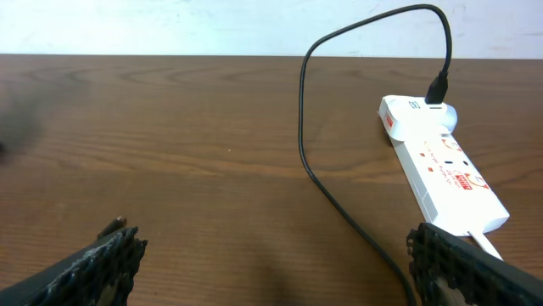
The depth of point (445, 278) is 7.3 centimeters.
Between point (23, 125) and point (146, 198), the lens is nearest to point (146, 198).
The image puts the black plug near (437, 87) at a depth of 28.9 centimeters.
The estimated depth of point (434, 123) from the camera is 28.9 centimeters.
Point (117, 166) is at a depth of 32.3 centimeters.
The actual distance between the black plug near (437, 87) and point (146, 198) is close to 32.6 centimeters.
